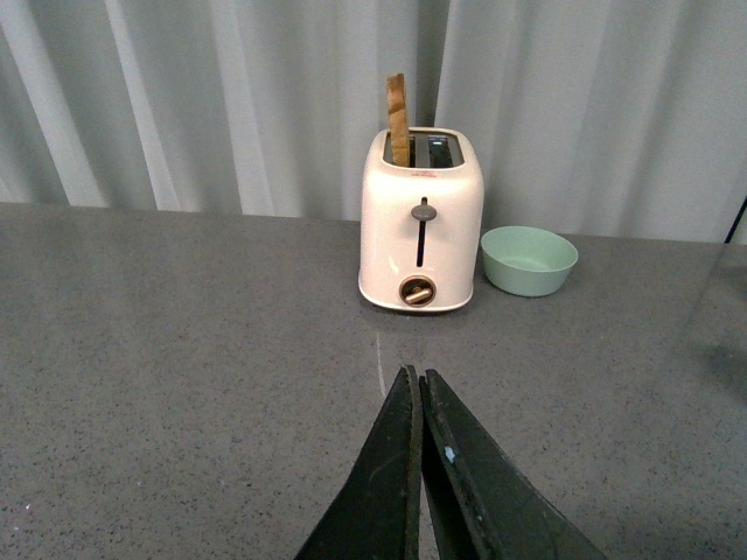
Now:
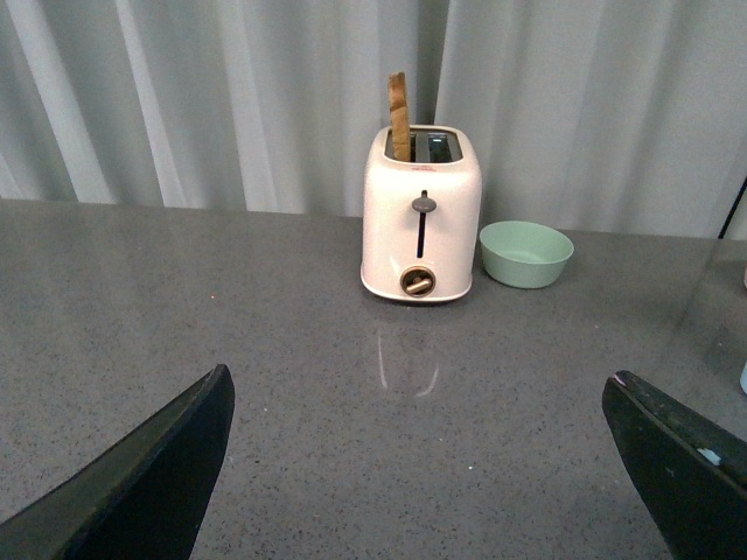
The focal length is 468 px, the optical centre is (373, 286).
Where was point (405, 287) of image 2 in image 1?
[404, 297]
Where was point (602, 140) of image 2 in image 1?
[607, 142]
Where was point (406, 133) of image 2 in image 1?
[405, 136]
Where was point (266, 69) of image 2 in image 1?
[261, 69]
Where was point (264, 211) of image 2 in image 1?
[259, 215]
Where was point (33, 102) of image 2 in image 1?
[21, 102]
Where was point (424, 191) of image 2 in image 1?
[424, 199]
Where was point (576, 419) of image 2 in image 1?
[582, 437]
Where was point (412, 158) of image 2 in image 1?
[412, 161]
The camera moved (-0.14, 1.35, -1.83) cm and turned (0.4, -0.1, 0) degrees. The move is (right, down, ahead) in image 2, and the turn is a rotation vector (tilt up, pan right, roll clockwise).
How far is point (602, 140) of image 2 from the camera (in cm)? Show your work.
Same point in image 1: (607, 142)
Lens distortion: small
Corrected for the turn = (607, 142) rotated by (-0.4, 0.1, 0) degrees = (608, 145)
Parallax in x = 608 − 602 = 6 px, too small to triangulate
Depth by eye ≈ 68.0 cm
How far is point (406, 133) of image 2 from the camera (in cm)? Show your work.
Same point in image 1: (405, 136)
Lens distortion: small
Corrected for the turn = (405, 136) rotated by (-0.4, 0.1, 0) degrees = (406, 140)
Parallax in y = 140 − 133 = 7 px, too small to triangulate
Depth by eye ≈ 53.0 cm
